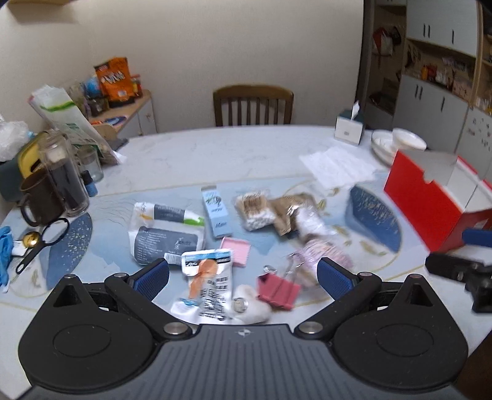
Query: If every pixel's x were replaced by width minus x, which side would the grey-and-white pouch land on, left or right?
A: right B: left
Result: A: right
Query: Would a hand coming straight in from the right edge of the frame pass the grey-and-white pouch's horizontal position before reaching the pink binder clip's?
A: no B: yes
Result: A: no
